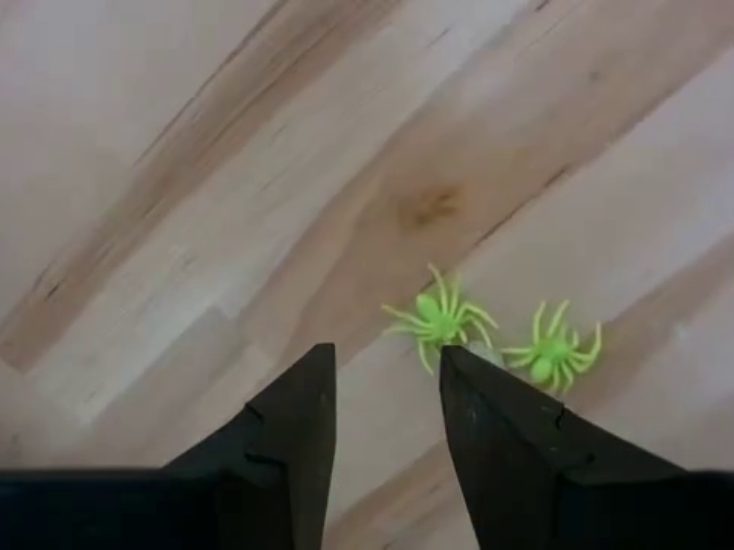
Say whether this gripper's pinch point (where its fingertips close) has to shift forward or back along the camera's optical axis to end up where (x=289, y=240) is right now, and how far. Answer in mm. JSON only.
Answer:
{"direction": "forward", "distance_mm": 34}

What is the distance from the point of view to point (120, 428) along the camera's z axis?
16.8cm

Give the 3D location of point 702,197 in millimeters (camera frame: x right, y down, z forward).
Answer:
(92, -21, 139)

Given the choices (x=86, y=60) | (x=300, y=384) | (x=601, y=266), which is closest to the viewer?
(x=300, y=384)

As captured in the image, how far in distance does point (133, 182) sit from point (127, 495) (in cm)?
12.2

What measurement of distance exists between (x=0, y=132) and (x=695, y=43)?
0.18m

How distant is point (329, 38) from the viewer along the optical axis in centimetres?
12.4

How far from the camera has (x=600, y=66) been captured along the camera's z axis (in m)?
0.13

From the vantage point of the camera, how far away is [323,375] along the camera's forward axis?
8.8 cm

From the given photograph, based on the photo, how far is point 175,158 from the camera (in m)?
0.14

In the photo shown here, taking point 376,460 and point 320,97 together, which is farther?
point 376,460

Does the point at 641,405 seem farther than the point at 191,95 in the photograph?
Yes

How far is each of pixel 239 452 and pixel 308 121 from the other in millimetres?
95

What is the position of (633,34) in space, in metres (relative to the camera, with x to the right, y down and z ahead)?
(0.066, -0.059, 0.125)

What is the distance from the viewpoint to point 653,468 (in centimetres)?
5.9

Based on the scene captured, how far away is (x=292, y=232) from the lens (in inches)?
5.61

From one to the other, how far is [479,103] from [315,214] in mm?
53

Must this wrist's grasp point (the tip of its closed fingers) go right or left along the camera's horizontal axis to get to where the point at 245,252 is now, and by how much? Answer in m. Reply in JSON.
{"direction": "left", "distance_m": 0.041}

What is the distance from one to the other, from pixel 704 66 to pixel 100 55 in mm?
154

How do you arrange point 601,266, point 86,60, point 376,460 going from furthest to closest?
1. point 376,460
2. point 601,266
3. point 86,60

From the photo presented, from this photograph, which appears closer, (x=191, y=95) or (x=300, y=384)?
(x=300, y=384)

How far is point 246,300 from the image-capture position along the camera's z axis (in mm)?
150

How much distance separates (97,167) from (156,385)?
72mm

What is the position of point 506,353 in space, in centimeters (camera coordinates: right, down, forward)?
(4.3, 2.5, 15.6)

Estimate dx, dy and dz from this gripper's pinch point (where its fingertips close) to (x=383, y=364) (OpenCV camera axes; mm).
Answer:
(0, 8, 48)

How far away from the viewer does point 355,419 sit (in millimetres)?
166

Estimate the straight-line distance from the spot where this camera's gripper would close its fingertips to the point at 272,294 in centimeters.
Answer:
5.4
